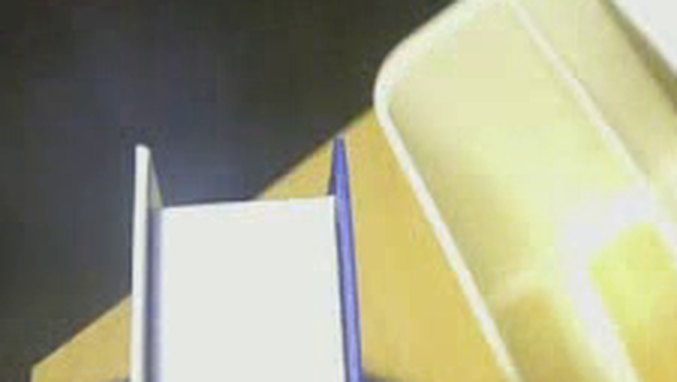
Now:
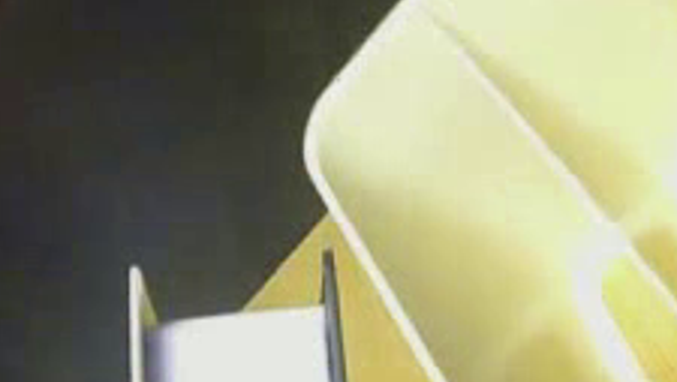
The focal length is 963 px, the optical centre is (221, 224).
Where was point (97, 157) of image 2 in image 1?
[128, 64]
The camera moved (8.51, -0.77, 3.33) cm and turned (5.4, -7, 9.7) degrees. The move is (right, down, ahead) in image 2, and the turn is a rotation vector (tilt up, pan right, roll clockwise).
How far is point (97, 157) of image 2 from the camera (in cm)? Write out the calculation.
Same point in image 1: (128, 64)
Lens distortion: too large to triangulate
Depth ≈ 64.5 cm
